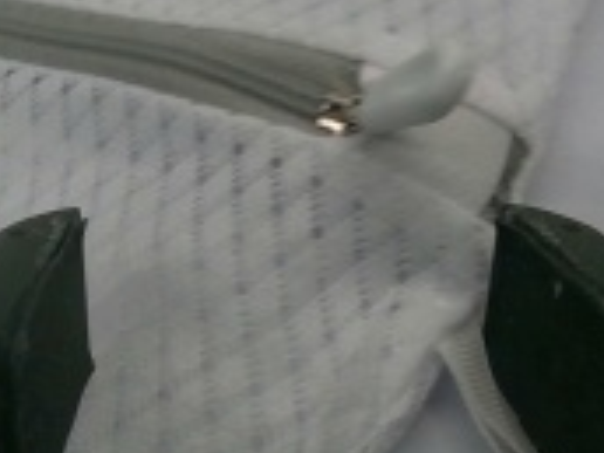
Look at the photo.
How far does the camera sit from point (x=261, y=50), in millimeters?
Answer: About 121 millimeters.
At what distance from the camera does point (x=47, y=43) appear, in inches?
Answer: About 5.3 inches.
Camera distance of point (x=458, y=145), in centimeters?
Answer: About 10.6 centimeters.
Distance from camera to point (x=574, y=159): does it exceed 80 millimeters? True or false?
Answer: True.
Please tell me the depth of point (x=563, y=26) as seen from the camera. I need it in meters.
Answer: About 0.132 meters.
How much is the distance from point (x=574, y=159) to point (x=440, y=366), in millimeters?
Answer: About 47 millimeters.
